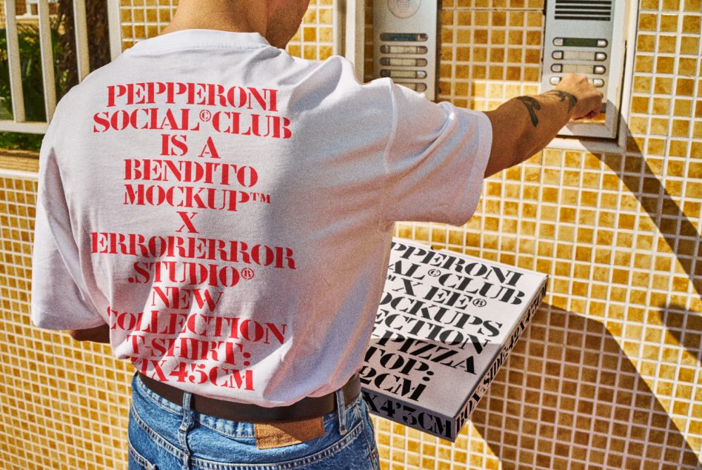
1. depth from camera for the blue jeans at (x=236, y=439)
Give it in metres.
1.387 metres.
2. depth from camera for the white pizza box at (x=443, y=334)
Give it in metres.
1.690 metres.
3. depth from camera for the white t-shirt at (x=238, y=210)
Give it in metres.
1.263 metres.
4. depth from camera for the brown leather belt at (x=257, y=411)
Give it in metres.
1.380 metres.
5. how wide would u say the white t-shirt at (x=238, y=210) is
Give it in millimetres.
About 581 millimetres, judging by the image.
